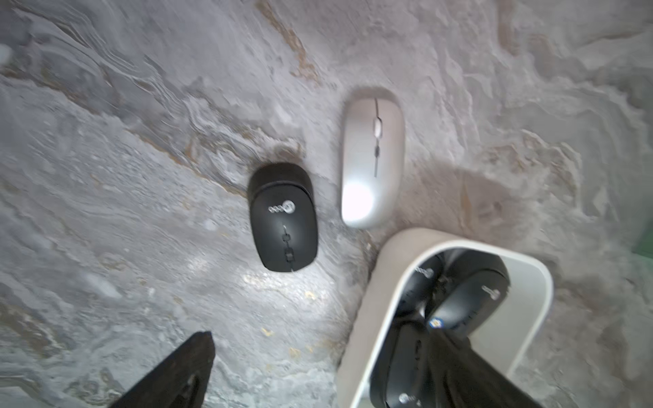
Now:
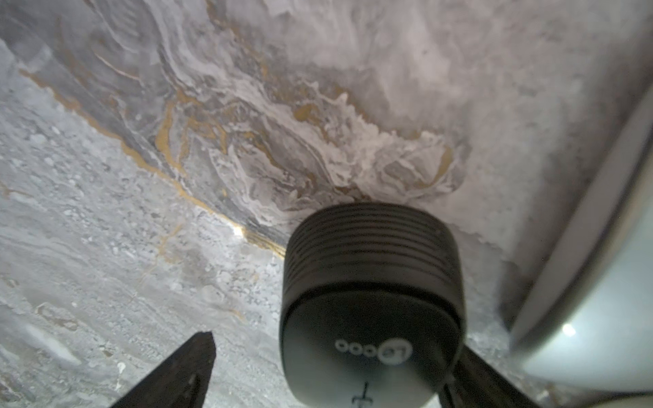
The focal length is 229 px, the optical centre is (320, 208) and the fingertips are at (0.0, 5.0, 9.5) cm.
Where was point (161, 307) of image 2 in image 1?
[181, 239]
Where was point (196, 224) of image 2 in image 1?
[202, 187]
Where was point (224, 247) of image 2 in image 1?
[216, 196]
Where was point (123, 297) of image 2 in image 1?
[159, 237]
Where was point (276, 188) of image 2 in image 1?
[238, 165]
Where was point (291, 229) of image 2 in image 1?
[246, 183]
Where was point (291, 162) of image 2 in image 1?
[243, 154]
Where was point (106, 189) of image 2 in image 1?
[158, 176]
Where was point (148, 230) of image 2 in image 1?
[178, 194]
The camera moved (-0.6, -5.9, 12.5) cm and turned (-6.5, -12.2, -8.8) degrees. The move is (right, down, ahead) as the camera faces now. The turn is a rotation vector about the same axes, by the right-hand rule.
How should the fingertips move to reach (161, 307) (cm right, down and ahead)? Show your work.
In image 1: (181, 239)
Lens distortion: small
Corrected for the turn = (181, 239) rotated by (6.5, 12.2, 8.8) degrees = (240, 195)
Disparity in y = 195 - 307 = -112 px
Pixels from centre = 195 - 208 = -13 px
Depth = (focal length * move down - pixels from centre * move ahead) / disparity = (229 * (-5.9) - (-13) * 12.5) / (-112) = (-1351.1 - (-162.5)) / (-112) = -1188.6 / (-112) = 10.6 cm
Right of the camera ≈ -7.4 cm
Down from the camera ≈ 4.3 cm
From the fingertips = (right, down, depth) - fingertips = (-7.4, 4.3, 10.6) - (0.0, 5.0, 9.5) = (-7.4, -0.7, 1.1) cm
Between the fingers? no
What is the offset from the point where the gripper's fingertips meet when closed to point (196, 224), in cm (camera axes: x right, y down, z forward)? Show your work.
In image 1: (202, 187)
Lens distortion: small
Corrected for the turn = (202, 187) rotated by (6.5, 12.2, 8.8) degrees = (263, 150)
Disparity in y = 150 - 224 = -74 px
Pixels from centre = 150 - 208 = -58 px
Depth = (focal length * move down - pixels from centre * move ahead) / disparity = (229 * (-5.9) - (-58) * 12.5) / (-74) = (-1351.1 - (-725)) / (-74) = -626.1 / (-74) = 8.5 cm
Right of the camera = (x - centre x) * depth / focal length = (196 - 320) * 8.5 / 229 = -4.6 cm
Down from the camera = (y - centre y) * depth / focal length = (224 - 208) * 8.5 / 229 = 0.6 cm
From the fingertips = (right, down, depth) - fingertips = (-4.6, 0.6, 8.5) - (0.0, 5.0, 9.5) = (-4.6, -4.4, -1.0) cm
Between the fingers? no
